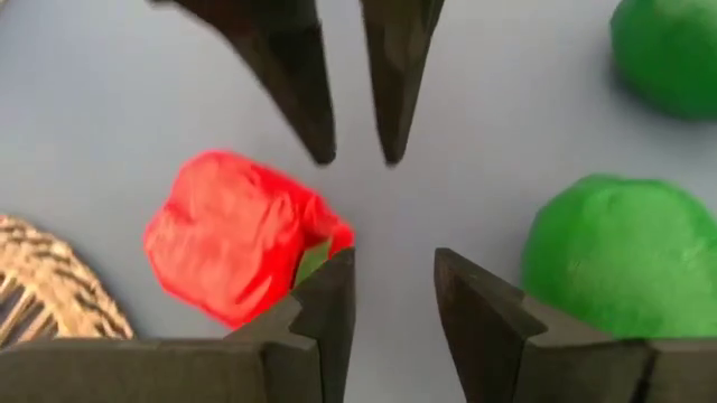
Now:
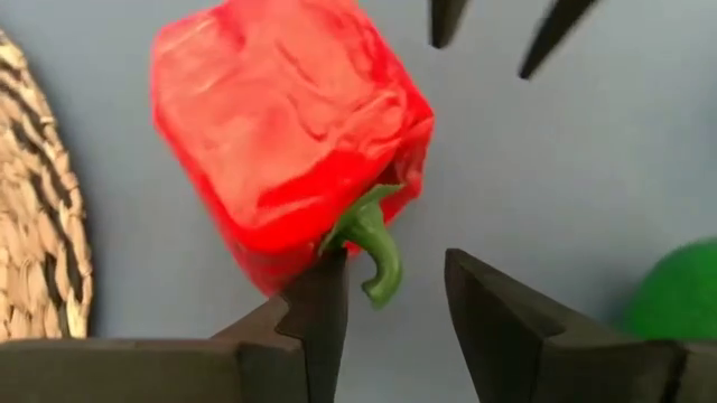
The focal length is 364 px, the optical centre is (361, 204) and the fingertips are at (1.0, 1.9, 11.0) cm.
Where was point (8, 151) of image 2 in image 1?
[77, 315]
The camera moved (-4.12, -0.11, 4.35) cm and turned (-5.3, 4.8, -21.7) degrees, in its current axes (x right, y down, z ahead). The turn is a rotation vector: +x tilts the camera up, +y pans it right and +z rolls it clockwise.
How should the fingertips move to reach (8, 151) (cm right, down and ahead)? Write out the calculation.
In image 1: (77, 315)
Lens distortion: small
Without the rotation = (77, 315) rotated by (5.3, -4.8, 21.7) degrees = (12, 162)
Shift in y = 162 − 151 = 11 px
Pixels from centre = 162 − 204 = -42 px
Depth = (focal length × move down − pixels from centre × move ahead) ÷ shift = (364 × (-0.11) − (-42) × 4.35) ÷ 11 = (-40.04 − (-182.7)) ÷ 11 = 142.66 ÷ 11 = 13.0 cm
Right of the camera ≈ -12.8 cm
Down from the camera ≈ -1.9 cm
From the fingertips = (right, down, depth) − fingertips = (-12.8, -1.9, 13.0) − (1.0, 1.9, 11.0) = (-13.8, -3.8, 2.0) cm
If I closed now, would that point be between the fingertips? no
